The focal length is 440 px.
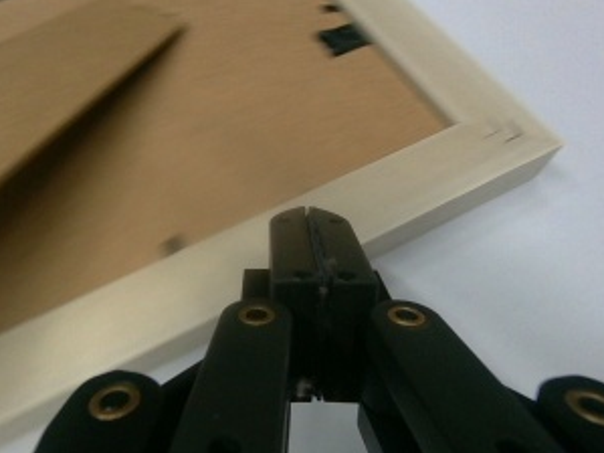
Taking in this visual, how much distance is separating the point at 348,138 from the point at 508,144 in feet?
0.176

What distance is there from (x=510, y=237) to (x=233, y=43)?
0.450 ft

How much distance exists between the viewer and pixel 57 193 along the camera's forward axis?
0.153 m

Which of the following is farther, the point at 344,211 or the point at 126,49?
the point at 126,49

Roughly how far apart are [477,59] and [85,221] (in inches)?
6.61

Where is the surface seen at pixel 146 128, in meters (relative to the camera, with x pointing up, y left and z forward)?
(0.039, 0.062, 0.169)

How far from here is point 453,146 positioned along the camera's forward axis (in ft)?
0.496

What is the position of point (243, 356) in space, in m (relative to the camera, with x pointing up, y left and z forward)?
(-0.019, 0.008, 0.062)

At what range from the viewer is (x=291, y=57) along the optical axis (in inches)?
7.49

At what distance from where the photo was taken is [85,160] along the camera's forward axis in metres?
0.160

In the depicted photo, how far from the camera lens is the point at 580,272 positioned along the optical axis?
0.476 feet

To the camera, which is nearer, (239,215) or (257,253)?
(257,253)

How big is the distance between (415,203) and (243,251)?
0.053 m

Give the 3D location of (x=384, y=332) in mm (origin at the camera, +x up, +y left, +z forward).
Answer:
(-16, -13, 70)

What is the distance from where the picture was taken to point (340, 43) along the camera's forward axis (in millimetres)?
195

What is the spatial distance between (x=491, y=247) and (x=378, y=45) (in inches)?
3.98

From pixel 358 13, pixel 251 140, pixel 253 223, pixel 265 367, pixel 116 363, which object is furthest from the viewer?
pixel 358 13

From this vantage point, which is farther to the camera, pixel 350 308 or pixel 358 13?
pixel 358 13

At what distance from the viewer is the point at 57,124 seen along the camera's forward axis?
147 millimetres

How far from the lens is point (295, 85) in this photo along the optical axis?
182mm

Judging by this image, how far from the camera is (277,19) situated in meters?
0.202

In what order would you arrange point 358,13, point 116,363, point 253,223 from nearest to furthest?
point 116,363 < point 253,223 < point 358,13
